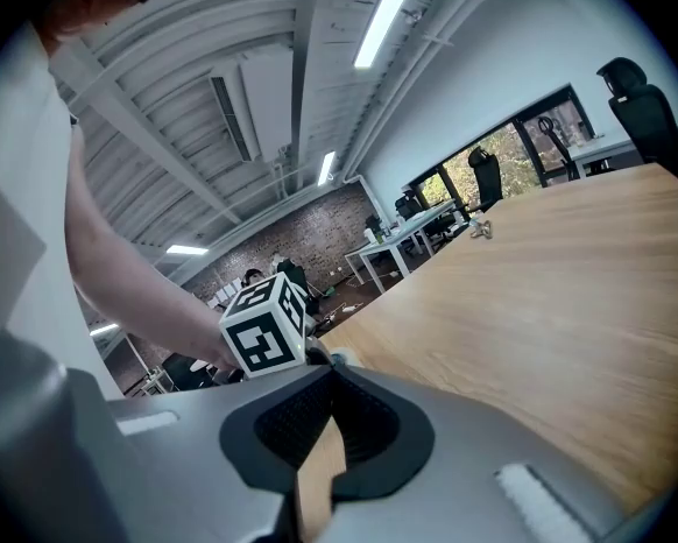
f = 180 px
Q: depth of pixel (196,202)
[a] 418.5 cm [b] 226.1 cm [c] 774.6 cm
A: [b]
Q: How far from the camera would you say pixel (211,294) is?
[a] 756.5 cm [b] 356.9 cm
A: [b]
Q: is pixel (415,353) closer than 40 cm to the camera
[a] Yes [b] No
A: [a]
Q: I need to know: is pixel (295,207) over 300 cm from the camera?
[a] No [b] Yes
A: [b]
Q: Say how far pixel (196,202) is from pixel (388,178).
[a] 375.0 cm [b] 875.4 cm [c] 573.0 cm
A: [a]
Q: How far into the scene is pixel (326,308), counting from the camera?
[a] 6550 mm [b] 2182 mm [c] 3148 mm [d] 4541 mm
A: [c]
